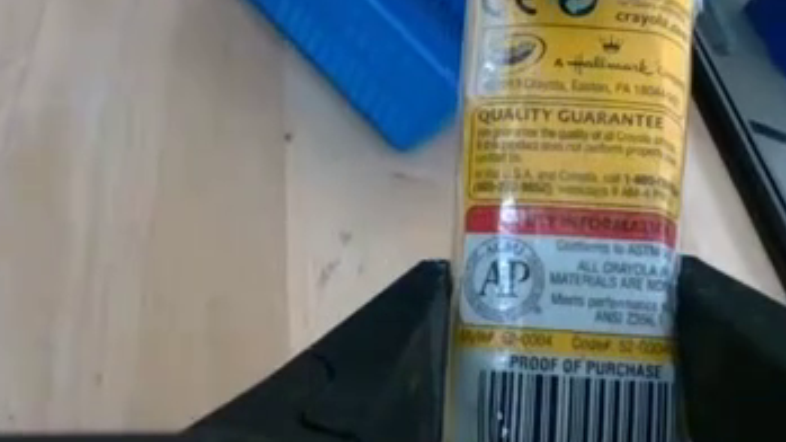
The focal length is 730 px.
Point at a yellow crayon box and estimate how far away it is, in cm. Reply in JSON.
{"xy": [577, 158], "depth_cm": 9.6}
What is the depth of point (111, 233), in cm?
23.3
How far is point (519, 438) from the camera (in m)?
0.09
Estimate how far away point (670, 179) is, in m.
0.10
